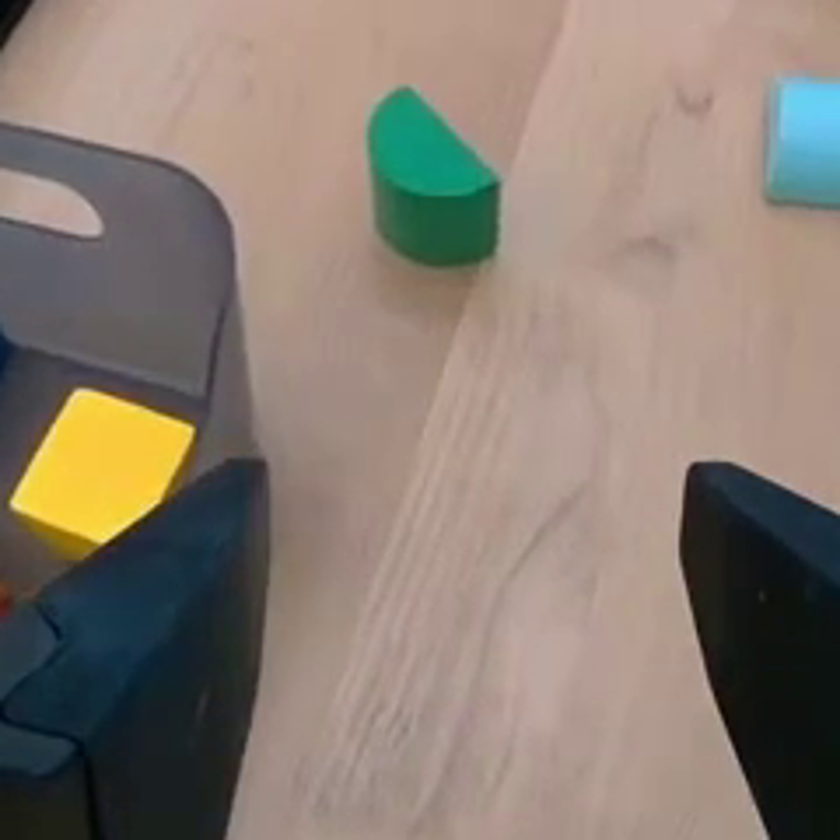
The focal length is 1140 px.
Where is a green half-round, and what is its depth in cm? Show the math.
Location: (435, 180)
Edge pixels: (434, 110), (434, 264)
Size in the image = 264 - 110 = 154 px
Real size ≈ 3.8 cm
Depth = focal length × real size / size in the image = 1140 × 3.8 / 154 = 28.1 cm
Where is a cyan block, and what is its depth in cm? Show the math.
Location: (834, 145)
Edge pixels: (830, 209), (838, 83)
Size in the image = √((838 - 830)² + (209 - 83)²) = 126 px
Real size ≈ 3.2 cm
Depth = focal length × real size / size in the image = 1140 × 3.2 / 126 = 29.0 cm
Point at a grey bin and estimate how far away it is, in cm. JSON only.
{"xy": [120, 267], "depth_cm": 24.1}
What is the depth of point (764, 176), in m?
0.295
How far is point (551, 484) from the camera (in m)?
0.259
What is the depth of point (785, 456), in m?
0.258
